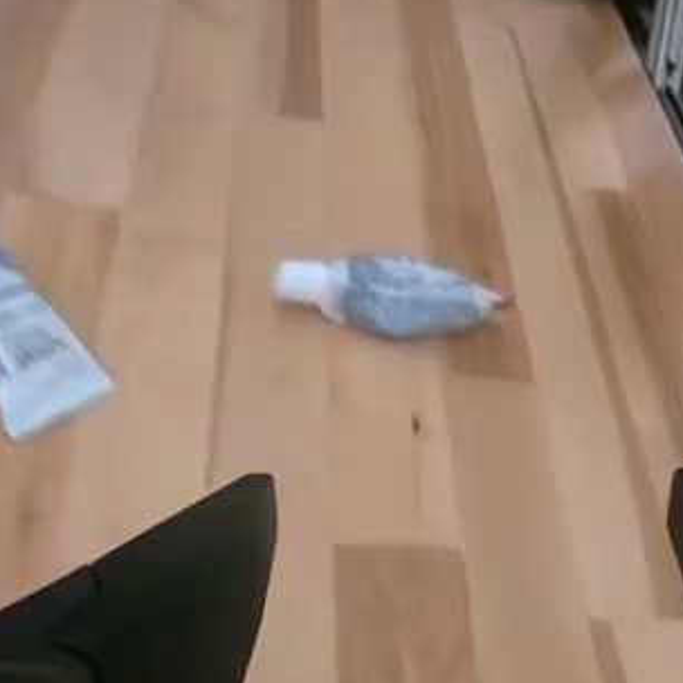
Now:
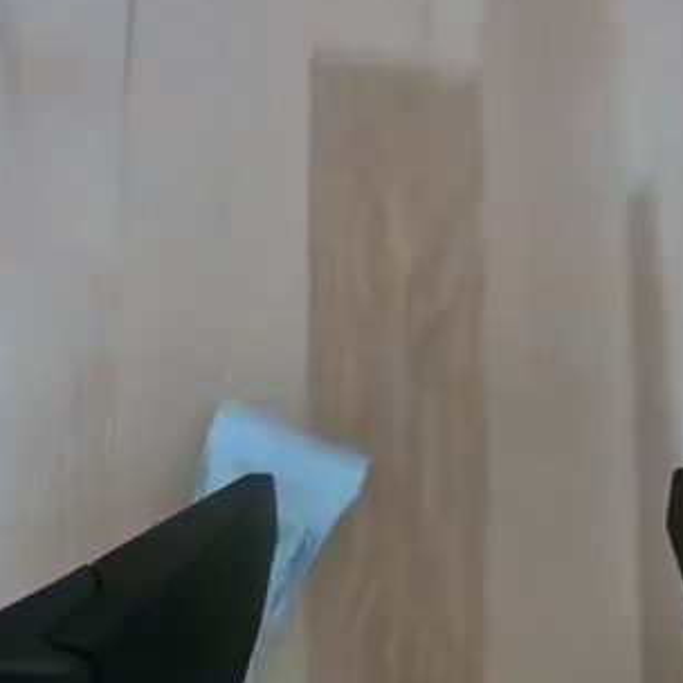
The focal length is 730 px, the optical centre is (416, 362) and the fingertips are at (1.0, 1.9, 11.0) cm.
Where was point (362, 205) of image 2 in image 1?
[379, 658]
